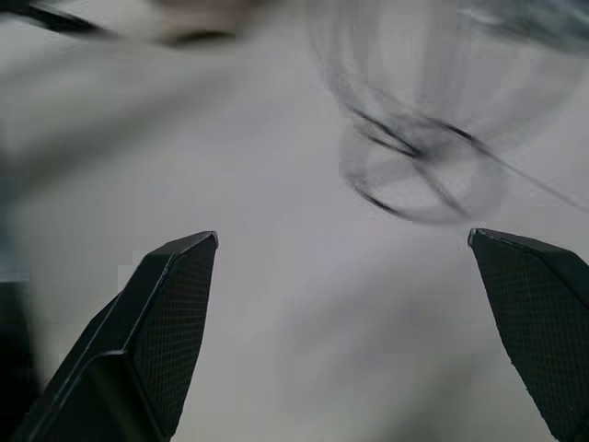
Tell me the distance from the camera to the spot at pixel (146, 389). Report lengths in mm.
62 mm
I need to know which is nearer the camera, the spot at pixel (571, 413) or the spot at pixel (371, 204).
the spot at pixel (571, 413)
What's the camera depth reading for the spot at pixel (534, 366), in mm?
76 mm
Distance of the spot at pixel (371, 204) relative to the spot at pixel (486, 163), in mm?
110 mm
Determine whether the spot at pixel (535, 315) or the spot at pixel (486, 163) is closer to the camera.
the spot at pixel (535, 315)
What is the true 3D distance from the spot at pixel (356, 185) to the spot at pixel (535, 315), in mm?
239 mm
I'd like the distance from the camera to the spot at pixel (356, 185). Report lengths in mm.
309 mm
